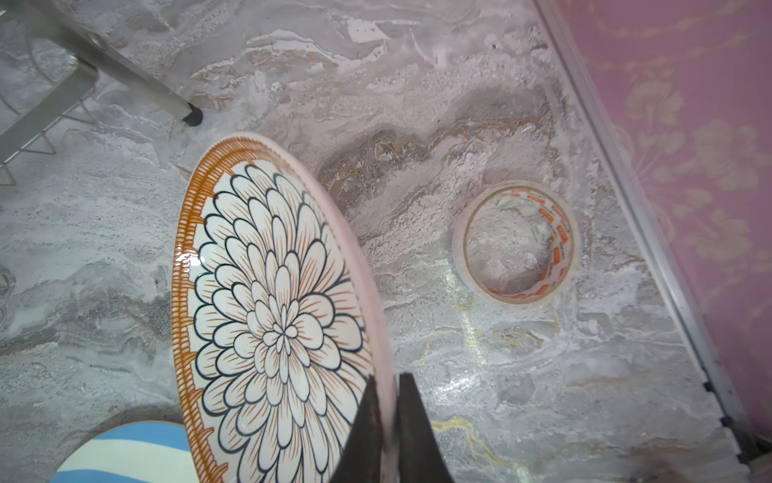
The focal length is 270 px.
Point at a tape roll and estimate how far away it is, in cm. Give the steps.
Location: (534, 193)
Edge pixels: (466, 283), (566, 206)
Apparent size = √((566 - 466)² + (283 - 206)²) = 126 px
True size ≈ 9.2 cm
Depth = focal length · true size / apparent size = 270 · 9.2 / 126 = 19.7 cm
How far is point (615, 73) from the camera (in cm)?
23.9
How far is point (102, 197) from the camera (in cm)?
23.9
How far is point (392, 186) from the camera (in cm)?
23.1
